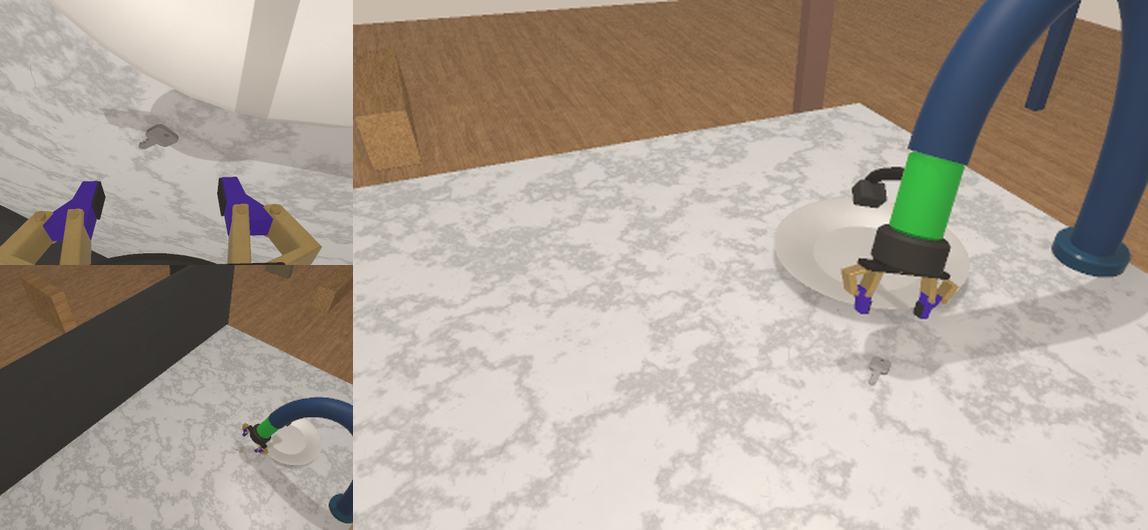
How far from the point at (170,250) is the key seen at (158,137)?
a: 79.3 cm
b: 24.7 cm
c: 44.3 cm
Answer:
c
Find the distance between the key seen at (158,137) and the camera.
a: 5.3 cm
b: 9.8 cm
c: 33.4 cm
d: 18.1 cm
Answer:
d
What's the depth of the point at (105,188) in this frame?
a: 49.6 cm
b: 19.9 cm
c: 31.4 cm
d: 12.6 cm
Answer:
c
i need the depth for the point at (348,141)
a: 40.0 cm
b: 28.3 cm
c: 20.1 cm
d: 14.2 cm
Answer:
d
